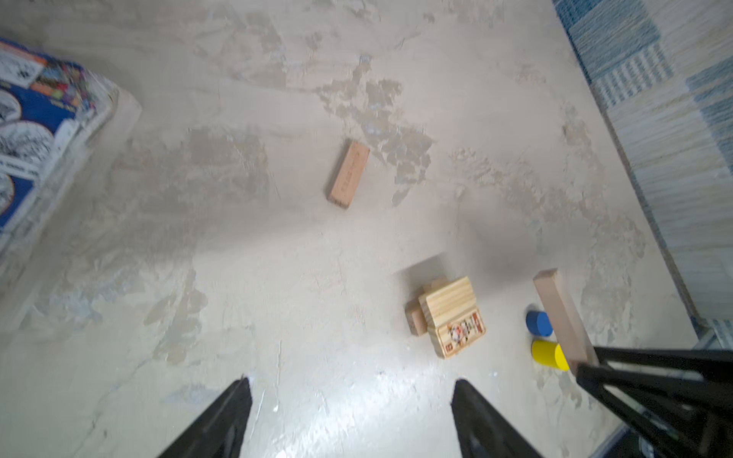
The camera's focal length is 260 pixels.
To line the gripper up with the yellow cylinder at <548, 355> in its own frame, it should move 24.9 cm right and 19.7 cm down.
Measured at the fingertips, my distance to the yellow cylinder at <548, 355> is 35.2 cm.
